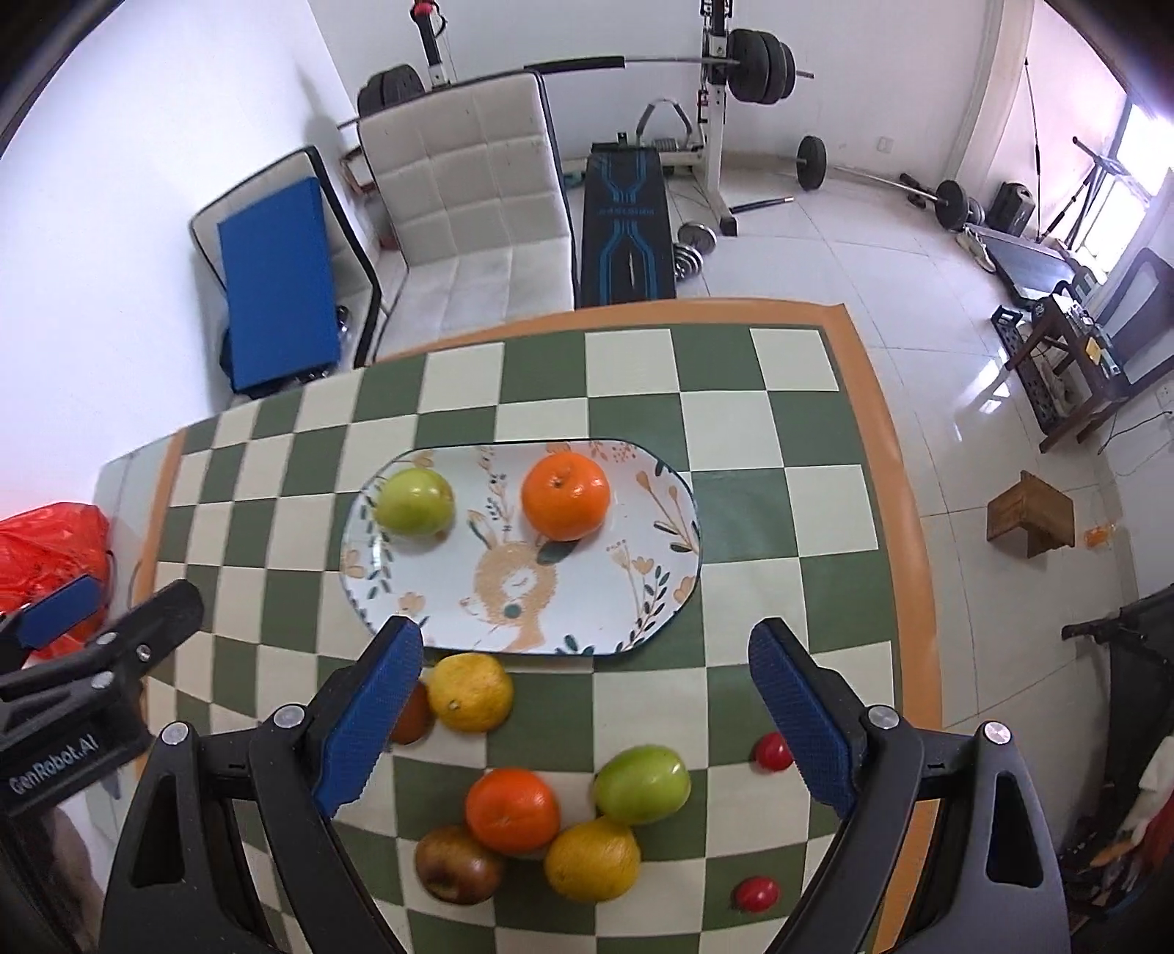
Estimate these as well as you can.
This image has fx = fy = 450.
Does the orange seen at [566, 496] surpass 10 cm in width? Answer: no
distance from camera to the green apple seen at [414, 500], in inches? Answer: The camera is 12.2 in from the green apple seen at [414, 500].
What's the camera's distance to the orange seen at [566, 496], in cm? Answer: 29.7 cm, roughly.
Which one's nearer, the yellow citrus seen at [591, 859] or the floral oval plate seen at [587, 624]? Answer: The yellow citrus is closer to the camera.
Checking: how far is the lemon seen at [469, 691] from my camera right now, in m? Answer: I'd say 0.261 m.
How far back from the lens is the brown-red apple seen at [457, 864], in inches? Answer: About 8.5 in.
